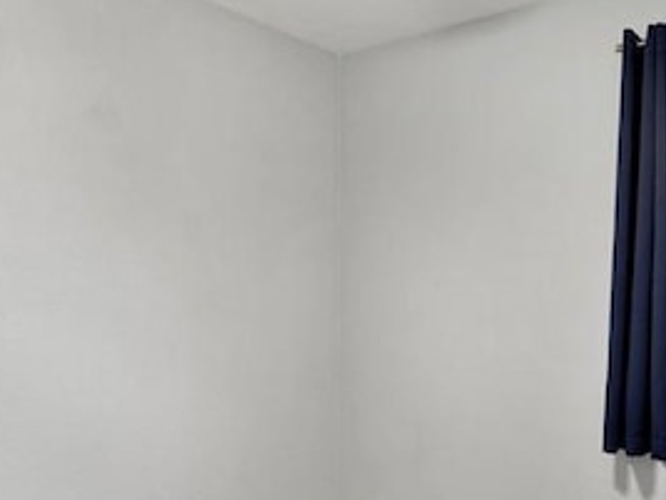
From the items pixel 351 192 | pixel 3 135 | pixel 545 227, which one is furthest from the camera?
pixel 351 192

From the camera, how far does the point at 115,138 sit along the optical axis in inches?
120

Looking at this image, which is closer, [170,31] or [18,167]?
[18,167]

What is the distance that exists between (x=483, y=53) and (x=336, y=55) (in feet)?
2.75

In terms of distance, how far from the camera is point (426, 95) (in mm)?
3667

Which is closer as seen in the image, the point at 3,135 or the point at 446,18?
the point at 3,135

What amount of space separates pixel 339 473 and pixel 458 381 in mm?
825

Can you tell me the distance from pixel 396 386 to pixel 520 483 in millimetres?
744

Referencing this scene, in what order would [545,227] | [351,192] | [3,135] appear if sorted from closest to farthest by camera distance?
1. [3,135]
2. [545,227]
3. [351,192]

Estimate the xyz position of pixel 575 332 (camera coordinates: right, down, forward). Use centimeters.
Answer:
(96, 32, 311)

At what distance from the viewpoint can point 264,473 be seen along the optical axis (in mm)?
3529

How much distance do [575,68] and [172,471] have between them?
2.22 m

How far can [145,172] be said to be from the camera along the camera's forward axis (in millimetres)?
3146

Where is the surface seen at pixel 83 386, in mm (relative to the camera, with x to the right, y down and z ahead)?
(-860, 479, 2889)

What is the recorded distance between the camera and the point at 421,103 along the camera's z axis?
368cm

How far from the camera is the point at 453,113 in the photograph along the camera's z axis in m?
3.56

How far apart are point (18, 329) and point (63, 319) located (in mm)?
164

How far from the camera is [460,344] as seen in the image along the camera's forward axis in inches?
137

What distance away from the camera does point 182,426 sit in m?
3.22

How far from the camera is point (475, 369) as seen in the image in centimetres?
342

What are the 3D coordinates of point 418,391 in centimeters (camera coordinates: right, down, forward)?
(39, 64, 362)

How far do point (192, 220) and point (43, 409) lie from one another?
3.06ft

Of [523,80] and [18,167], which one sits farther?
[523,80]
